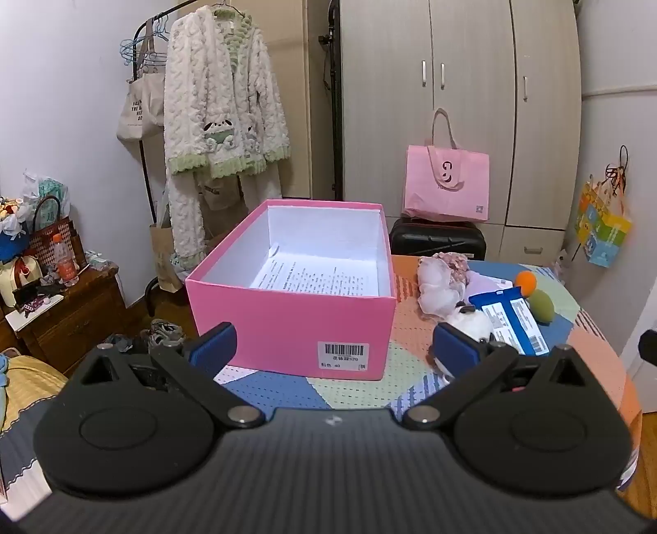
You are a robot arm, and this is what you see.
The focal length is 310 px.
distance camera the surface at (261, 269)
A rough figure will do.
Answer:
Maybe 0.52m.
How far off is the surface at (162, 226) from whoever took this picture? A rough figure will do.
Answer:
Roughly 1.29m.
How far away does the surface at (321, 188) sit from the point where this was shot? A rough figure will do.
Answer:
Looks like 1.42m.
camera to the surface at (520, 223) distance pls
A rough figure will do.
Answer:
Its depth is about 1.14m.
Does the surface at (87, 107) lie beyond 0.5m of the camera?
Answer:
yep
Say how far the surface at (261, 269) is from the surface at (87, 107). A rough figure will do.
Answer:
It's about 1.19m.
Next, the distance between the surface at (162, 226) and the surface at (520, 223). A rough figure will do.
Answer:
About 1.62m, straight-line.
